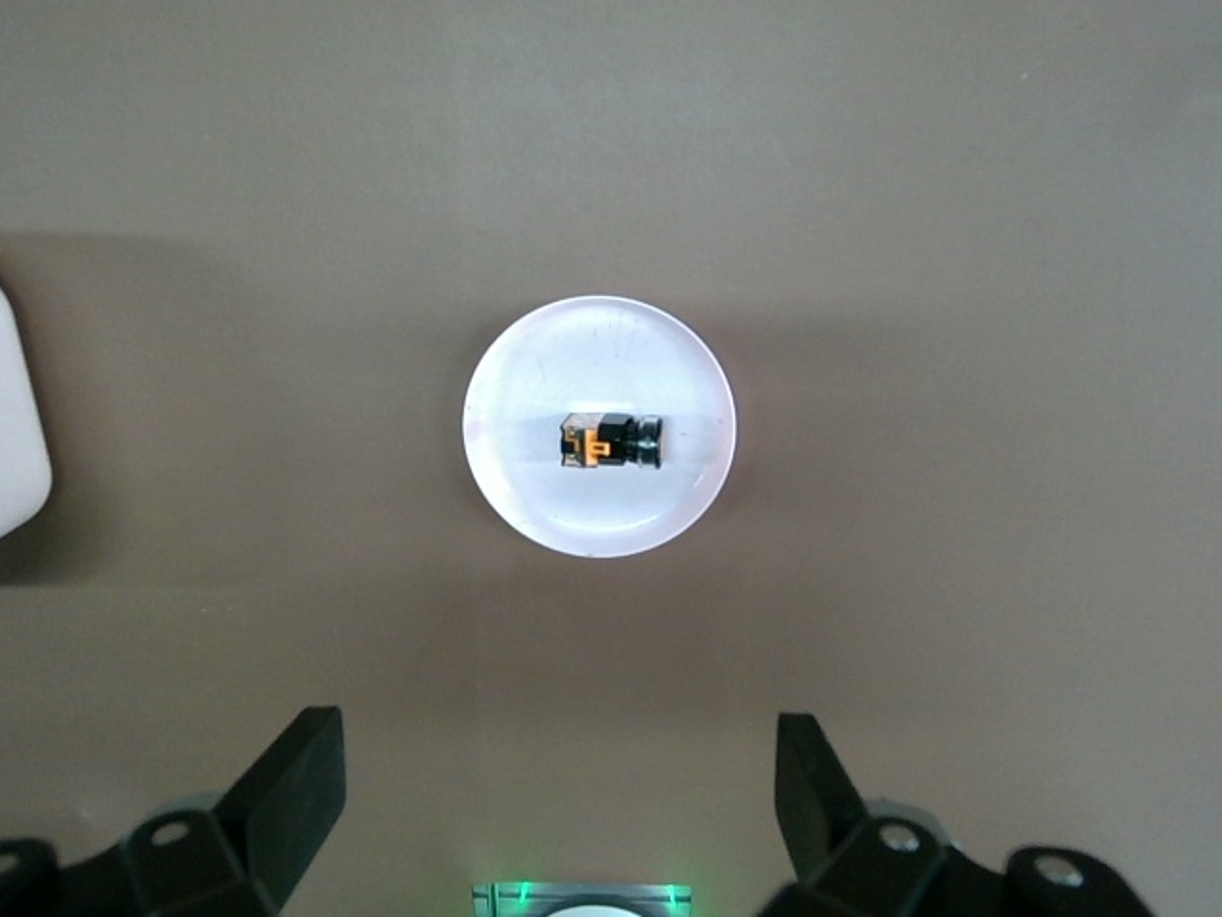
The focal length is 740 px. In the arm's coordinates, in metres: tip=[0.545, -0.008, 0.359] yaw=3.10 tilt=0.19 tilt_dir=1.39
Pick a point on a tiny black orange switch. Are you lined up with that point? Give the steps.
Tiny black orange switch: pixel (611, 440)
Where the gripper would land: (607, 391)
Error right in the picture ≈ 0.004 m
Error up in the picture ≈ -0.024 m
Picture right, in the arm's axes = (cos(yaw), sin(yaw)) = (cos(3.10), sin(3.10)) = (-0.999, 0.042)
Picture up, in the arm's axes = (-sin(yaw), cos(yaw)) = (-0.042, -0.999)
Move = error right × picture right + error up × picture up = 0.004 × (-0.999, 0.042) + (-0.024) × (-0.042, -0.999) = (-0.003, 0.024) m
New position = tip + move = (0.545, -0.008) + (-0.003, 0.024) = (0.542, 0.016) m
Distance to move = √((-0.003)² + 0.024²) = 0.024 m
Lined up (within 0.02 m)? 0.024 ≥ 0.02, so no
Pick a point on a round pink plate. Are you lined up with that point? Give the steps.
Round pink plate: pixel (505, 476)
Where the gripper would land: (607, 391)
Error right in the picture ≈ -0.074 m
Error up in the picture ≈ -0.060 m
Picture right, in the arm's axes = (cos(yaw), sin(yaw)) = (cos(3.10), sin(3.10)) = (-0.999, 0.042)
Picture up, in the arm's axes = (-sin(yaw), cos(yaw)) = (-0.042, -0.999)
Move = error right × picture right + error up × picture up = -0.074 × (-0.999, 0.042) + (-0.060) × (-0.042, -0.999) = (0.076, 0.057) m
New position = tip + move = (0.545, -0.008) + (0.076, 0.057) = (0.621, 0.049) m
Distance to move = √(0.076² + 0.057²) = 0.095 m
Lined up (within 0.02 m)? 0.095 ≥ 0.02, so no
